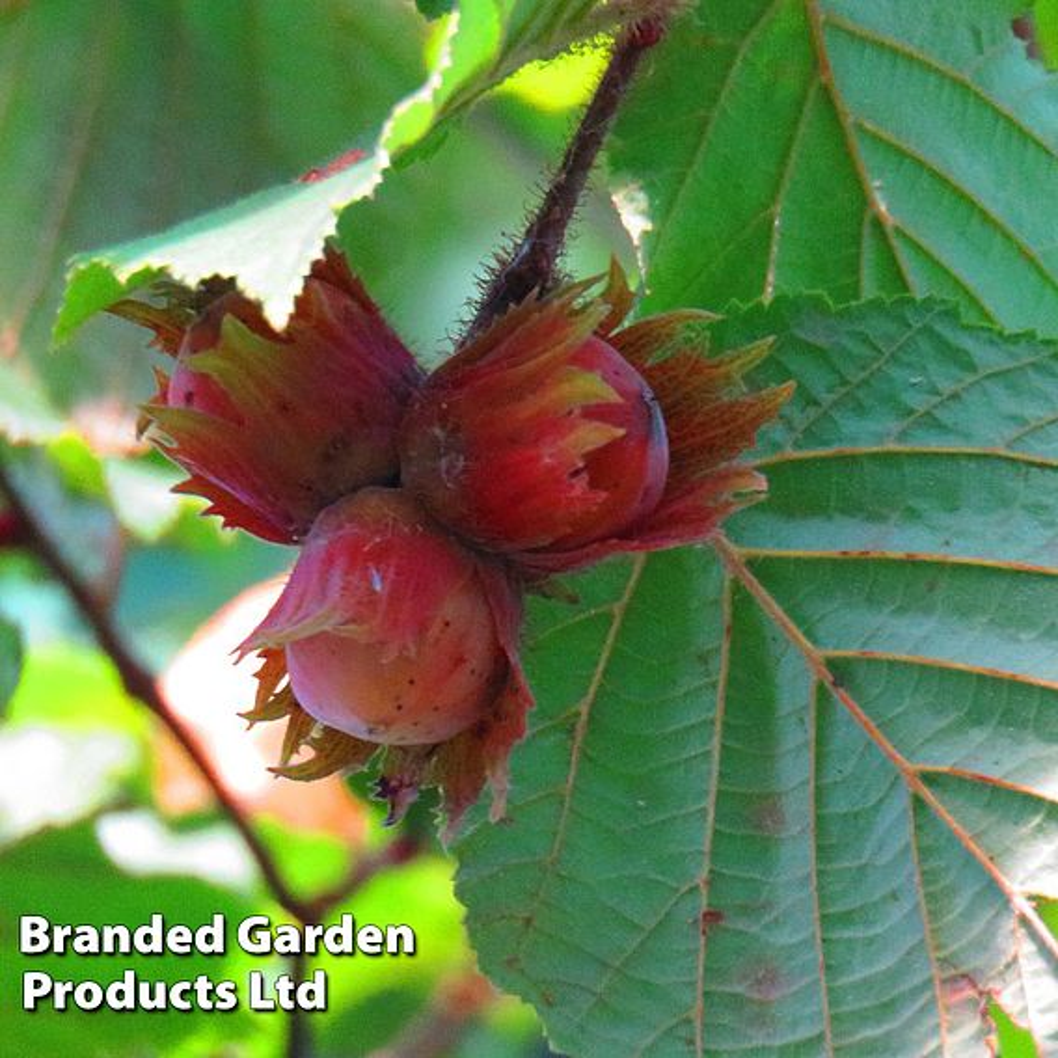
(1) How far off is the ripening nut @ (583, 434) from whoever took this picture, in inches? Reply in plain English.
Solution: The camera is separated from the ripening nut @ (583, 434) by 7.9 in.
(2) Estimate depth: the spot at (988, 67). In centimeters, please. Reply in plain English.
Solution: The camera is separated from the spot at (988, 67) by 27.5 cm.
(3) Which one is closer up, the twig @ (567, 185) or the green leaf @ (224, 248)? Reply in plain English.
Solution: Depth-wise, of the twig @ (567, 185) and the green leaf @ (224, 248), the nearer is the green leaf.
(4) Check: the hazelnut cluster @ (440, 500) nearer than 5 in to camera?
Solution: No
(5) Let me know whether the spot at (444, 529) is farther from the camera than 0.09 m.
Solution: Yes
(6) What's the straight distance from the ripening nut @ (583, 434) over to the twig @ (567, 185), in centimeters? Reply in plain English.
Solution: The real-world distance between the ripening nut @ (583, 434) and the twig @ (567, 185) is approximately 3.2 cm.
